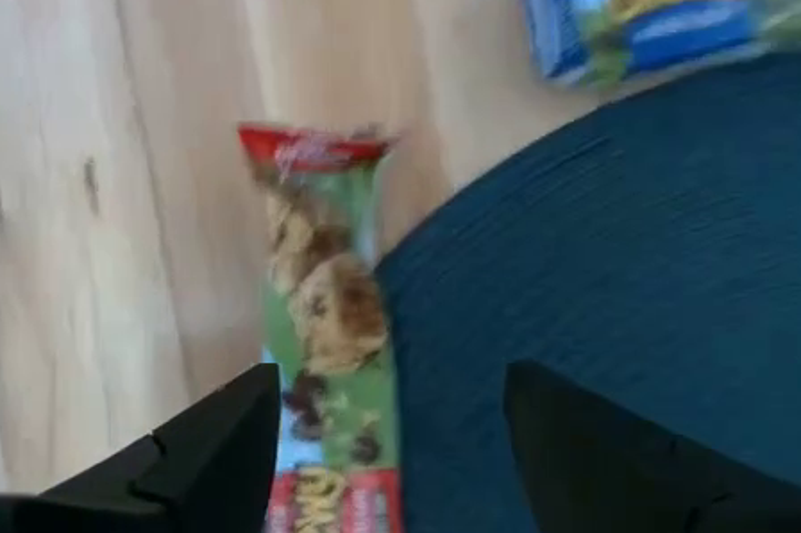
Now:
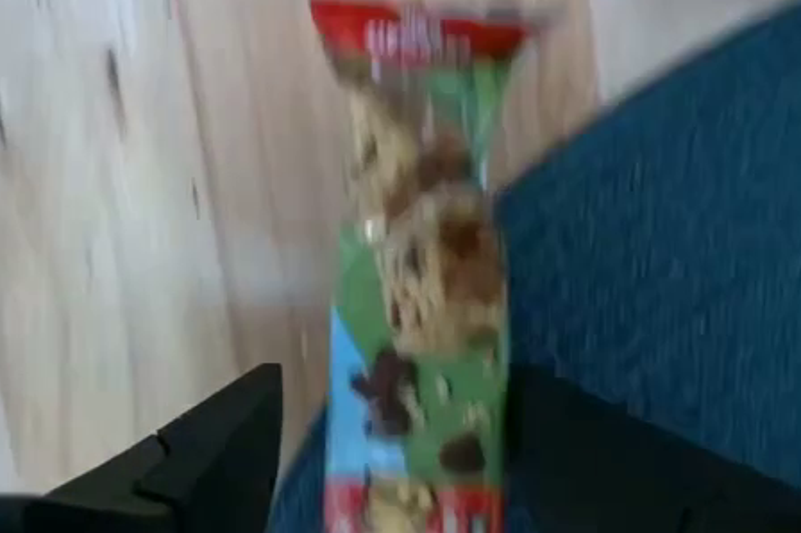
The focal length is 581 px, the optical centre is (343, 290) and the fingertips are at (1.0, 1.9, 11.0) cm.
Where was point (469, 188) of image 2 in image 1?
[351, 255]
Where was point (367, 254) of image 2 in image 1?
[283, 305]
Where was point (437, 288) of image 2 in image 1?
[336, 325]
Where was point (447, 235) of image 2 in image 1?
[341, 287]
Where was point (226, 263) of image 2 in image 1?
[178, 318]
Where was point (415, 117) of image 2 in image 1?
[311, 206]
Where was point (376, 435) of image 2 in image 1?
[300, 437]
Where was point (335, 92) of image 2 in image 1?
[255, 191]
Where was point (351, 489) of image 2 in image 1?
[285, 481]
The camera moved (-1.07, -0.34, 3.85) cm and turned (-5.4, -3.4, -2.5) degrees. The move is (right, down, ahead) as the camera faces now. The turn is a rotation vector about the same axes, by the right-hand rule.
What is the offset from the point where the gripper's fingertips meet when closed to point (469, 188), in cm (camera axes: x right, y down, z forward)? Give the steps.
Same point in image 1: (351, 255)
Lens distortion: small
With the camera's turn undone = (351, 255) rotated by (5.4, 3.4, 2.5) degrees = (389, 201)
Disparity in x = 389 − 469 = -80 px
Pixels from centre = 389 − 343 = 46 px
Depth = (focal length × move right − pixels from centre × move ahead) / disparity = (581 × (-1.07) − 46 × 3.85) / (-80) = (-621.67 − 177.1) / (-80) = -798.77 / (-80) = 10.0 cm
Right of the camera = (x − centre x) × depth / focal length = (469 − 343) × 10.0 / 581 = 2.2 cm
Down from the camera = (y − centre y) × depth / focal length = (188 − 290) × 10.0 / 581 = -1.8 cm
From the fingertips = (right, down, depth) − fingertips = (2.2, -1.8, 10.0) − (1.0, 1.9, 11.0) = (1.2, -3.7, -1.0) cm
Is that point where the fingertips would close? no
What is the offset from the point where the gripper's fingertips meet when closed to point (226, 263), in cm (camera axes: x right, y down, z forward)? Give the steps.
Same point in image 1: (178, 318)
Lens distortion: small, but the parallax is too slight for a reliable depth
Estimated depth ≈ 11.9 cm
Right of the camera = (x − centre x) × depth / focal length = (226 − 343) × 11.9 / 581 = -2.4 cm
Down from the camera = (y − centre y) × depth / focal length = (263 − 290) × 11.9 / 581 = -0.6 cm
From the fingertips = (right, down, depth) − fingertips = (-2.4, -0.6, 11.9) − (1.0, 1.9, 11.0) = (-3.4, -2.5, 0.9) cm
Is that point where the fingertips would close? no
